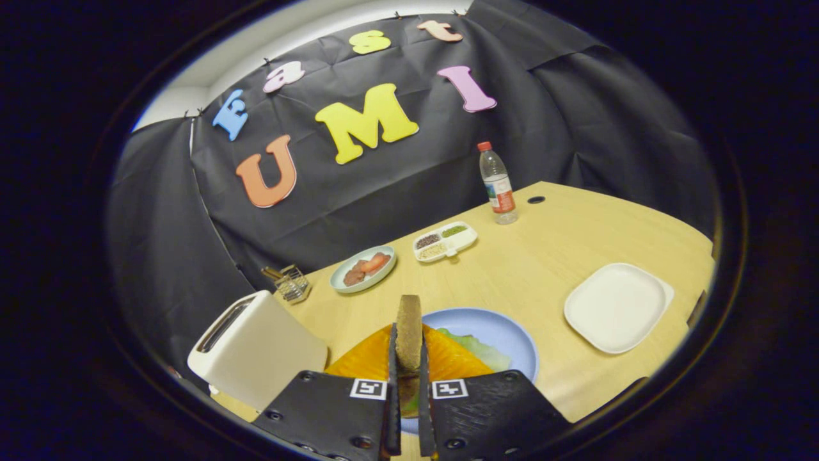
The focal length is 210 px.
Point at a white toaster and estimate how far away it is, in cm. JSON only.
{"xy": [269, 346], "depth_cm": 16.1}
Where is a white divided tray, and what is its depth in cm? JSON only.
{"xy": [456, 242], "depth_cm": 49.7}
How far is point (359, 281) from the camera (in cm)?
49.3
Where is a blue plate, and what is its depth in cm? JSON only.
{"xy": [484, 324], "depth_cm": 22.6}
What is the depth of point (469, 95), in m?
0.652
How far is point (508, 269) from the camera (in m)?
0.339
